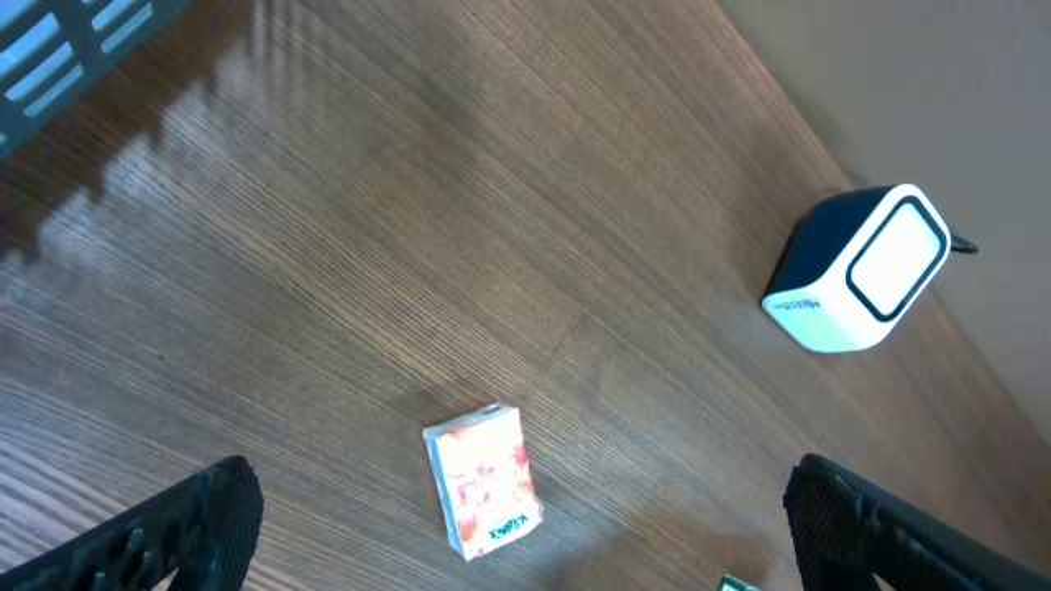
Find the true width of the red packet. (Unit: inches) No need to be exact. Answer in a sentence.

It measures about 2 inches.

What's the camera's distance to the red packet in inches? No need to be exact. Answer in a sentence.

It's about 12 inches away.

